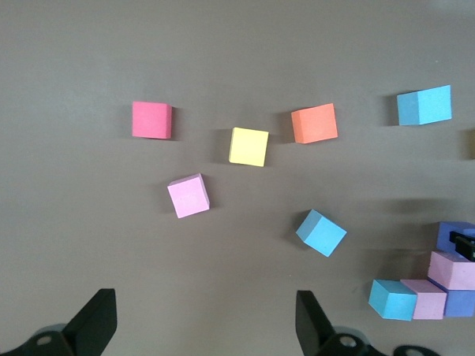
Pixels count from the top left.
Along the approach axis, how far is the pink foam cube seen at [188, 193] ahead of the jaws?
15.5 in
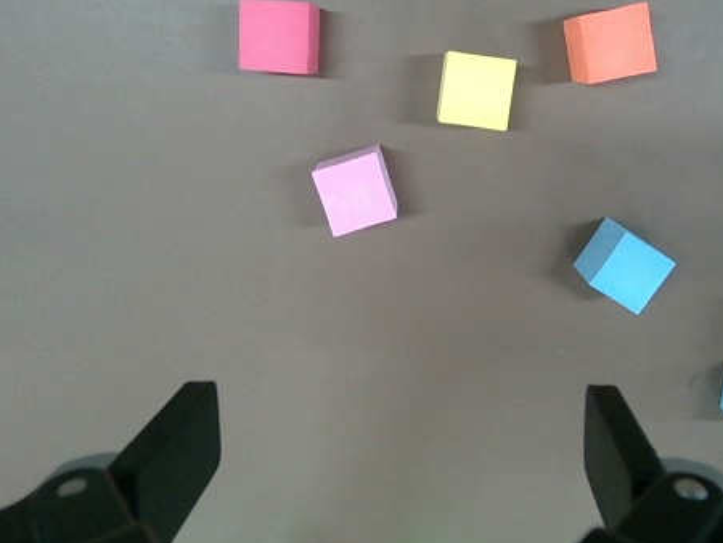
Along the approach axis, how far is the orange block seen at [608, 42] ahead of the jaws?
15.5 in
